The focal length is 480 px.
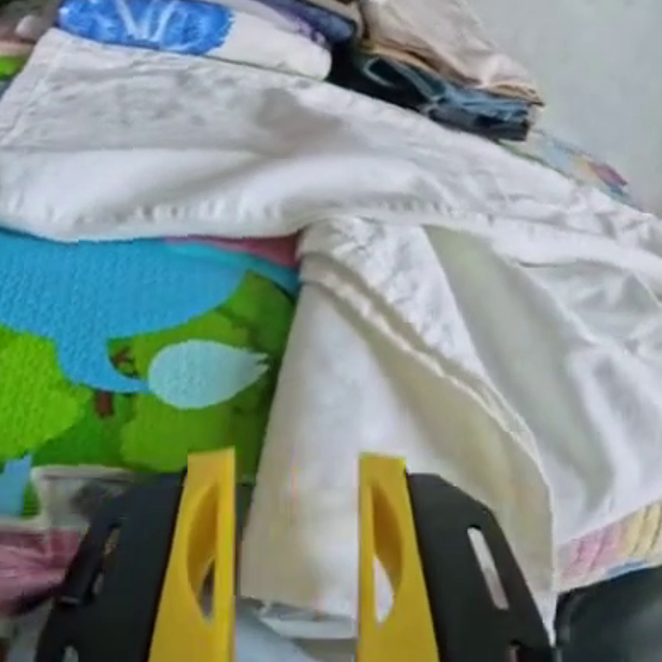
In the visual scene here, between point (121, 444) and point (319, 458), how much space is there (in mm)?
101

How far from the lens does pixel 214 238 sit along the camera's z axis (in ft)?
1.153

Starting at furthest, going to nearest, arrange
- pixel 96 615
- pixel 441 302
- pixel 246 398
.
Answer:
pixel 441 302
pixel 246 398
pixel 96 615

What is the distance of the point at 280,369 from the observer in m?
0.284

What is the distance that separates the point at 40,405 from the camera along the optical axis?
21.5cm

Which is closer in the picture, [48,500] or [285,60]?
[48,500]

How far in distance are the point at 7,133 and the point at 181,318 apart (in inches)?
10.38

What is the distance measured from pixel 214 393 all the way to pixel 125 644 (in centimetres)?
20.5

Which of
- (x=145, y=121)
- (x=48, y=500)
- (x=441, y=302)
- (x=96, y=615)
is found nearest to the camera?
(x=96, y=615)

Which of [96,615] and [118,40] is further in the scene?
[118,40]

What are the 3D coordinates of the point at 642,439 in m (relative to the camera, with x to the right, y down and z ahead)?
(0.259, 0.076, 0.346)

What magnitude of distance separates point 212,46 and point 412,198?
17.67 inches

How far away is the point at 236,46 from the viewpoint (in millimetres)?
653

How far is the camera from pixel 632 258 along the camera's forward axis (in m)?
0.526

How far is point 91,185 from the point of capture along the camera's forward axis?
31.0cm

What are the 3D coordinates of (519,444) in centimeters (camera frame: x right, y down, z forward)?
(11.5, 6.4, 27.3)

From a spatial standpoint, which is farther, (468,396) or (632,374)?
(632,374)

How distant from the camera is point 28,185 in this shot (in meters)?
0.280

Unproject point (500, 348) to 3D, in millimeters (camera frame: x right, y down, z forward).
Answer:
(129, 10, 357)

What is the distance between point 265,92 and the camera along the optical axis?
1.929 ft

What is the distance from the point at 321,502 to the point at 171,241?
0.215m

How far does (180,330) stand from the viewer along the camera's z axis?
28.2 centimetres

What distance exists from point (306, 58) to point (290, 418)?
65.2cm
